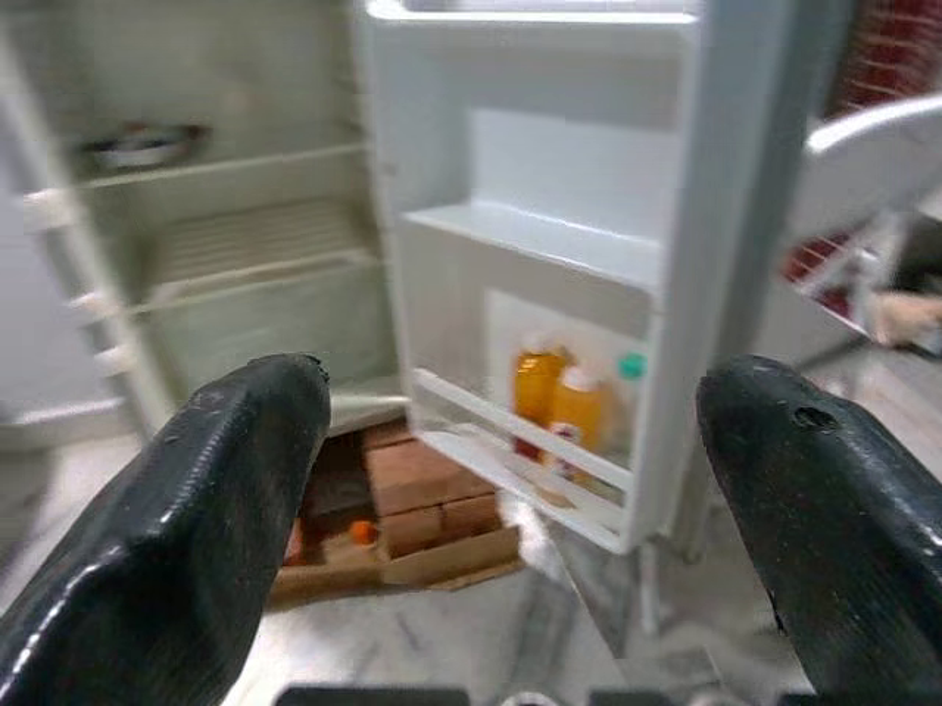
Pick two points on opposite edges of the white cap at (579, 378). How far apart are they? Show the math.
True size ≈ 4.0 cm
Opposite edges: (563, 373), (598, 385)
Apparent size = √((598 − 563)² + (385 − 373)²) = 37 px
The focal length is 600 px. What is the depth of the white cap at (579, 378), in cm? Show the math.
Depth = focal length × true size / apparent size = 600 × 4.0 / 37 = 64.9 cm
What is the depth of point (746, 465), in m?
0.088
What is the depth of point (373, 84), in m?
0.600
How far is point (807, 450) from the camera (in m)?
0.074
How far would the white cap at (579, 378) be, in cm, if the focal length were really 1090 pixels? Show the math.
Depth = focal length × true size / apparent size = 1090 × 4.0 / 37 = 117.8 cm
